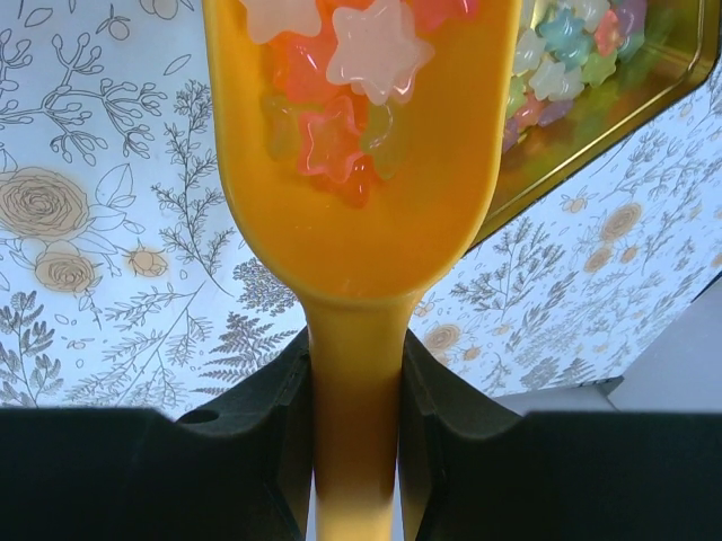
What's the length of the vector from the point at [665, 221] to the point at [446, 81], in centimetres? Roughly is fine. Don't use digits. forty centimetres
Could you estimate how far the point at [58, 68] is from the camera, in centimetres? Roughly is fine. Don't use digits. seventeen centimetres
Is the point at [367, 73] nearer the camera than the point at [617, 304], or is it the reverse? the point at [367, 73]
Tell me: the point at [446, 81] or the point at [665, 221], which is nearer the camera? the point at [446, 81]
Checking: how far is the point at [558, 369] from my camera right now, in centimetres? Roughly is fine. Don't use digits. fifty-three centimetres
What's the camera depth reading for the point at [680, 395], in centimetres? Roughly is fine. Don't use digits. fifty-eight centimetres
